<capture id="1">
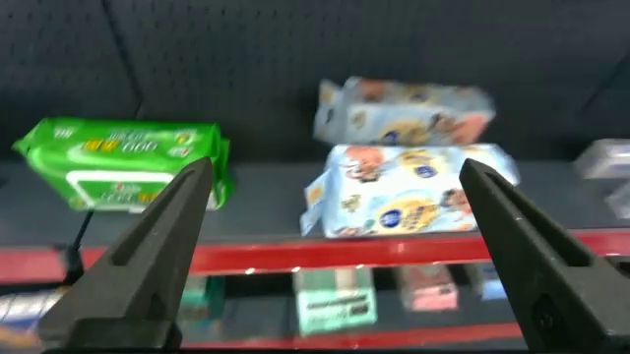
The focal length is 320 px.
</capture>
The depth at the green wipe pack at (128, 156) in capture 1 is 334 mm.
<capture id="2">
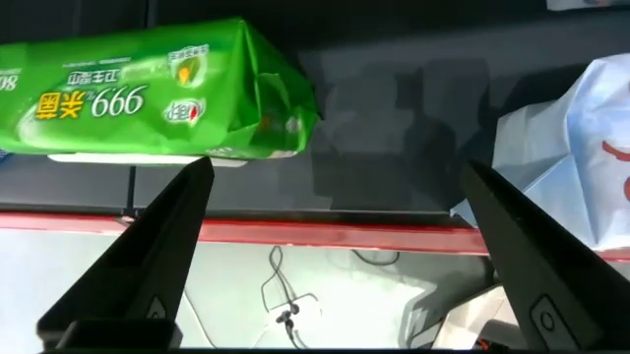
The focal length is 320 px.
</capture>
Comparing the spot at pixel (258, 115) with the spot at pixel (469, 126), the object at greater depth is the spot at pixel (469, 126).
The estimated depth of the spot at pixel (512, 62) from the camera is 219 mm.
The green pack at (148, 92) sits 169 mm from the camera.
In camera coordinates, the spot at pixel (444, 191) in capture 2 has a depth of 220 mm.
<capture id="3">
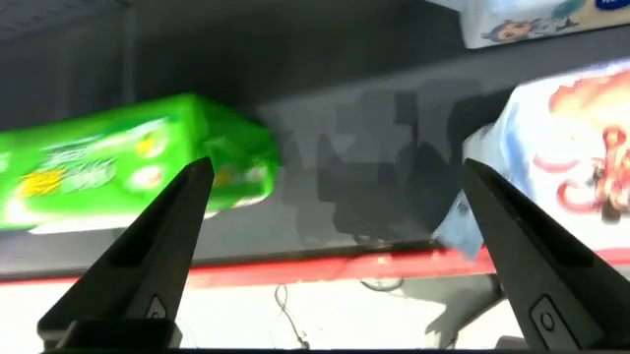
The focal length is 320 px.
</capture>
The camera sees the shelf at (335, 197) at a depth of 253 mm.
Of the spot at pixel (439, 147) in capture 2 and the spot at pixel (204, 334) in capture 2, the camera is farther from the spot at pixel (204, 334) in capture 2.
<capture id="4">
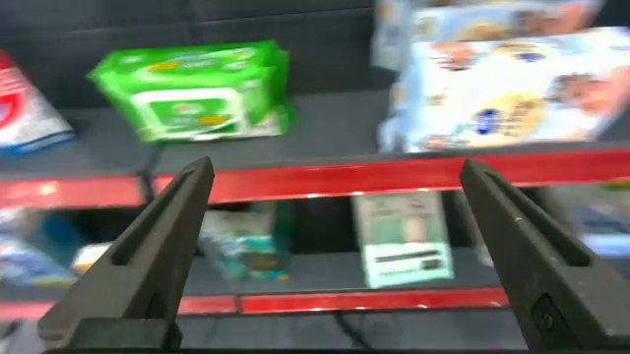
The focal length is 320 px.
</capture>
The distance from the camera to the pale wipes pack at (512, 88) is 304 mm.
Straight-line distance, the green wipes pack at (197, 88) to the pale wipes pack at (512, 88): 313 mm.
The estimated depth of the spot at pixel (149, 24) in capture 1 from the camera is 460 mm.
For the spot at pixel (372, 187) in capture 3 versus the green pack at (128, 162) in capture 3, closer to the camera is the green pack at (128, 162) in capture 3.
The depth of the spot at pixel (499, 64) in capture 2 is 221 mm.
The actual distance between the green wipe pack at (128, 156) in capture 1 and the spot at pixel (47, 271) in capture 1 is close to 175 mm.
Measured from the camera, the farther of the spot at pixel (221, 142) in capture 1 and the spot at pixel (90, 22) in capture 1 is the spot at pixel (90, 22) in capture 1.
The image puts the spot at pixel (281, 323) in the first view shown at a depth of 702 mm.
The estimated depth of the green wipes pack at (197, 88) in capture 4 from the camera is 339 mm.
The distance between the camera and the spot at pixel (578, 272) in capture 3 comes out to 75 mm.
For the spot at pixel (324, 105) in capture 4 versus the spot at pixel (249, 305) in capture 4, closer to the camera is the spot at pixel (324, 105) in capture 4.
